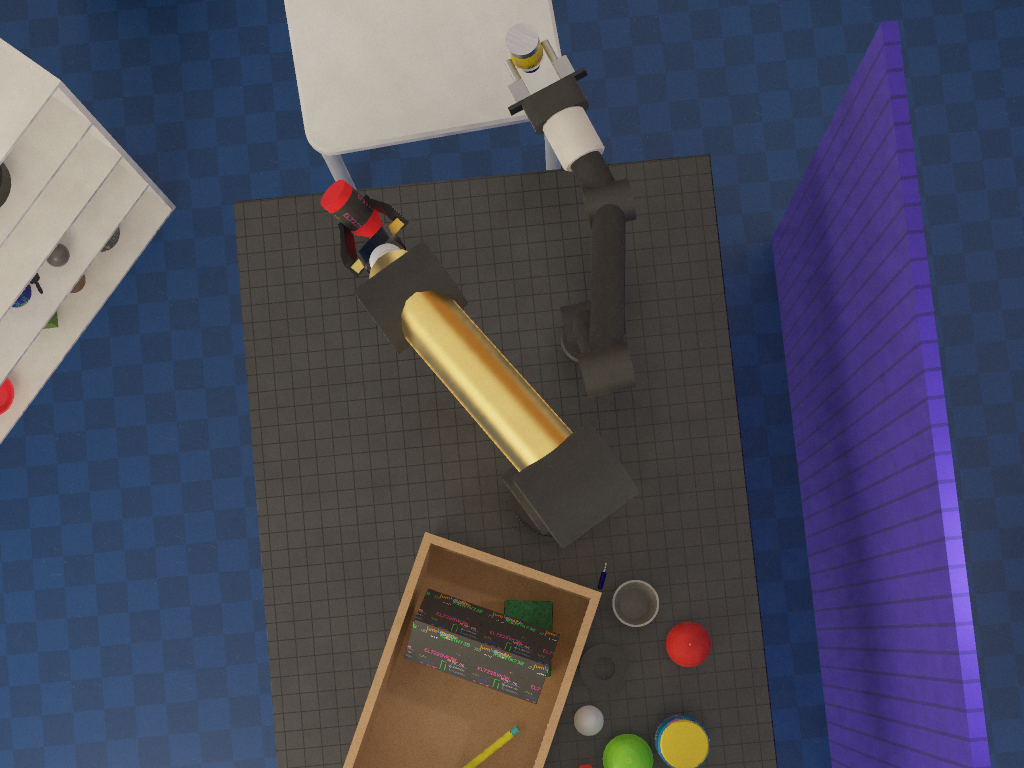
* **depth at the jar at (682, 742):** 8.8 ft
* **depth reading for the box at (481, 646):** 8.8 ft
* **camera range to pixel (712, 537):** 9.3 ft
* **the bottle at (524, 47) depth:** 8.7 ft
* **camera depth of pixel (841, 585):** 10.5 ft
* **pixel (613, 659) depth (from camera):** 9.2 ft
